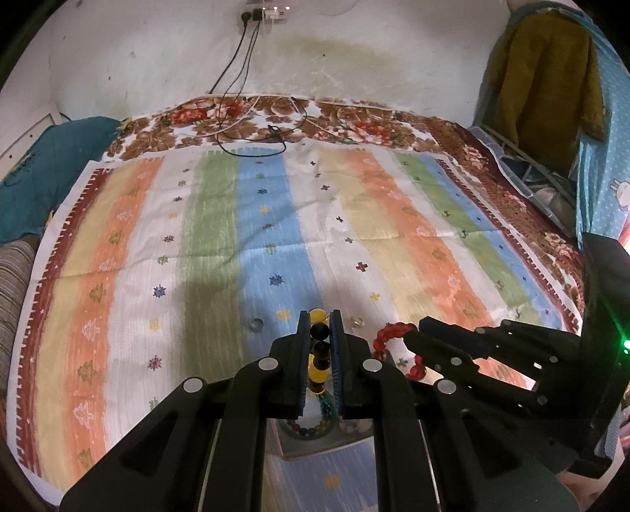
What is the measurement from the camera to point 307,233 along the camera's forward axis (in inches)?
17.12

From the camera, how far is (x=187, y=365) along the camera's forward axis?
0.251 metres

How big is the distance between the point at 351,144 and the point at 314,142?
0.133 metres

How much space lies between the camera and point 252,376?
7.1cm

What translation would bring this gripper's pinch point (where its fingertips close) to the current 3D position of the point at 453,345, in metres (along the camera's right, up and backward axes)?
(0.092, -0.023, -0.009)

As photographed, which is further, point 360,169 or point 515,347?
point 360,169

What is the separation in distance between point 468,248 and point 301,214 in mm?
400

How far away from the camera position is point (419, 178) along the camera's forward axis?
0.675 meters

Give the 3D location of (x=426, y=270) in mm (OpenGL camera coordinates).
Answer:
(203, -20, -427)

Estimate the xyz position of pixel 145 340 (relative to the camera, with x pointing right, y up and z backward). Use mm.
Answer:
(-239, -110, -256)

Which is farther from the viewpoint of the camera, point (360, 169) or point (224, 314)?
point (360, 169)

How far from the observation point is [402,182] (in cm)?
63.3

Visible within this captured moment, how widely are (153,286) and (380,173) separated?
0.611 m

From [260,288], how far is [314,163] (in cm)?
39.8

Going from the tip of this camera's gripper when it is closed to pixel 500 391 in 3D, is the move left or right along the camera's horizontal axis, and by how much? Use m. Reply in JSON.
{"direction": "right", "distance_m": 0.092}

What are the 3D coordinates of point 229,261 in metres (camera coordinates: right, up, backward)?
(-0.145, -0.003, -0.373)

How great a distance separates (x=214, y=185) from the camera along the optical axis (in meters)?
0.489

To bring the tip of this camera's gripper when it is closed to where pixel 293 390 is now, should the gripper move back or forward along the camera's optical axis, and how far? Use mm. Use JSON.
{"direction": "back", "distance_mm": 61}

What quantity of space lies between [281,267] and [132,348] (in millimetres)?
265

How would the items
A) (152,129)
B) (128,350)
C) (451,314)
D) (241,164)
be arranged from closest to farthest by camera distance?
(128,350)
(451,314)
(241,164)
(152,129)

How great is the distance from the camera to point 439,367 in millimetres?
125

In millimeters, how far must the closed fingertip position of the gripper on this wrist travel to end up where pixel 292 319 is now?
208

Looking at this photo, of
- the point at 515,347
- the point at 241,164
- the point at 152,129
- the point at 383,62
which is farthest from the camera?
the point at 383,62

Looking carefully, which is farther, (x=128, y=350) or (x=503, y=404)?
(x=128, y=350)

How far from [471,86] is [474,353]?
141.1 centimetres

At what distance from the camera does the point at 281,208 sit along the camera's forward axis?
1.560 feet

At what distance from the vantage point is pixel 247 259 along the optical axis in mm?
382
